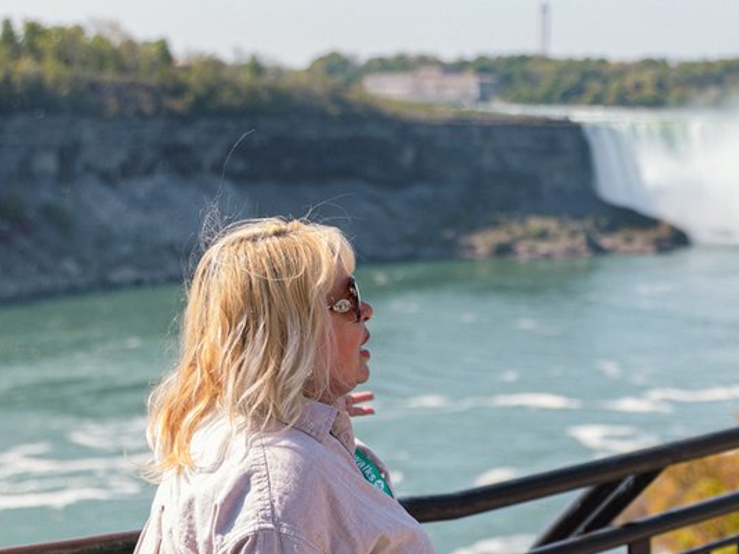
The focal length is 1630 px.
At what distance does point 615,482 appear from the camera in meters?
3.13

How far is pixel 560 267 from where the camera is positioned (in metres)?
77.4

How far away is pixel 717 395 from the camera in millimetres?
47978

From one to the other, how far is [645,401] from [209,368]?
152 feet

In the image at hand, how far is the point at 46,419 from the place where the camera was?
150ft

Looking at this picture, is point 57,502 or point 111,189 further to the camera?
point 111,189

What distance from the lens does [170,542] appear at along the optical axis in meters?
2.06

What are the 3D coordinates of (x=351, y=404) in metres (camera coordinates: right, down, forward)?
(-0.02, 0.18, 2.26)

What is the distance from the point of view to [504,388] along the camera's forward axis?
4865 cm

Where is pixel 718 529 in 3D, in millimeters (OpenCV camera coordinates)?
(5360, 3875, 24542)

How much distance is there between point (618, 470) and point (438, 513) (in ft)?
1.77

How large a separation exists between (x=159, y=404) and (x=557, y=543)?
110cm

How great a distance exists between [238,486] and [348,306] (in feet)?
1.01

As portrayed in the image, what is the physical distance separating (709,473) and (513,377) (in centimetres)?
2434

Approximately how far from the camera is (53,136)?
7844 cm

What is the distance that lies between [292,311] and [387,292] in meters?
65.7

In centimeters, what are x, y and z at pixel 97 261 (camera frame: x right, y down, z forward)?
(-1196, -62, 7331)

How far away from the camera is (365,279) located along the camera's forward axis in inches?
2869

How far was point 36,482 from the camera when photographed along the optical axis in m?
39.3
